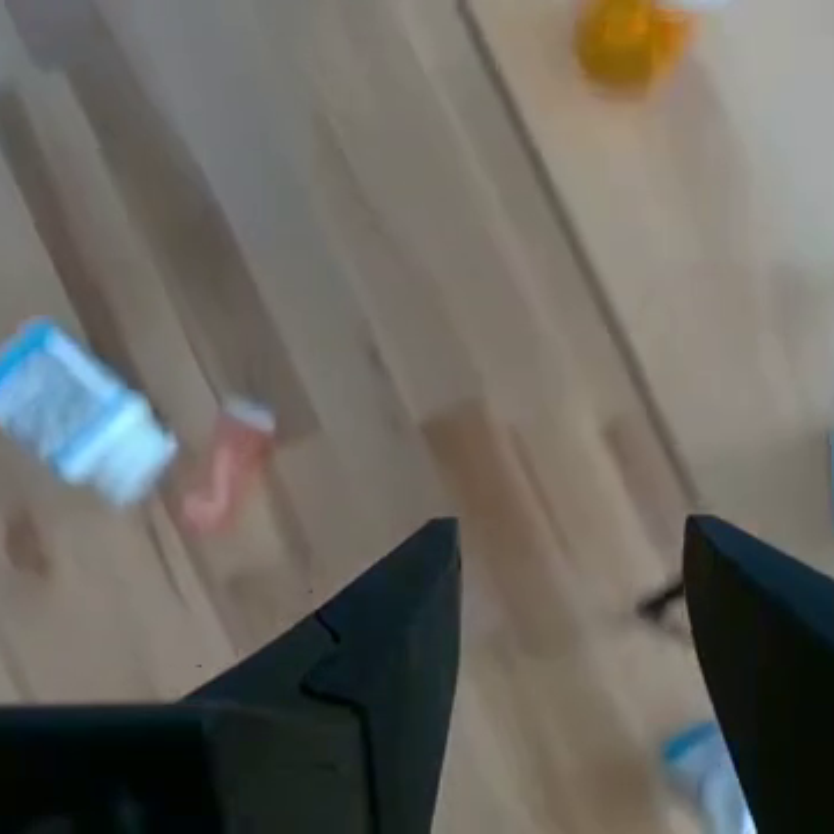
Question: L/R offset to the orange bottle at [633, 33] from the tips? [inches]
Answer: Right: 1.3 in.

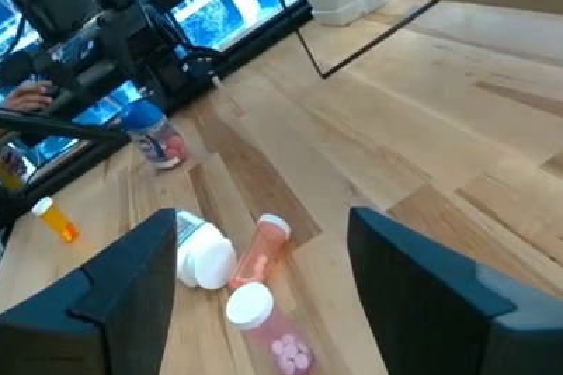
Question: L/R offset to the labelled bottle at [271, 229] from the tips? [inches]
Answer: Right: 0.9 in.

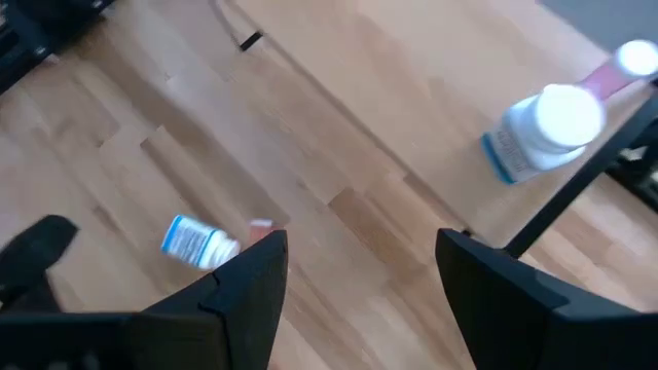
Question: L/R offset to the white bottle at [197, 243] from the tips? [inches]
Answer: Left: 6.9 in.

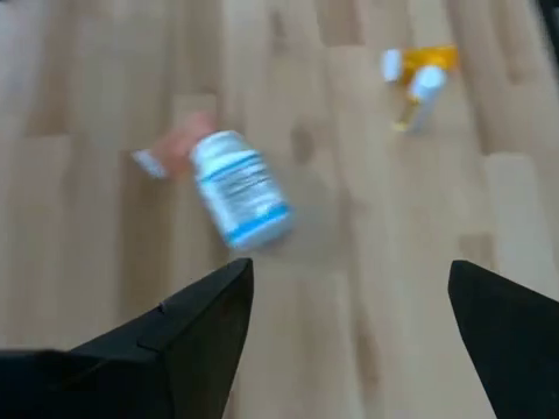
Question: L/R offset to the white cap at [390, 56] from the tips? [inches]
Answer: Right: 1.8 in.

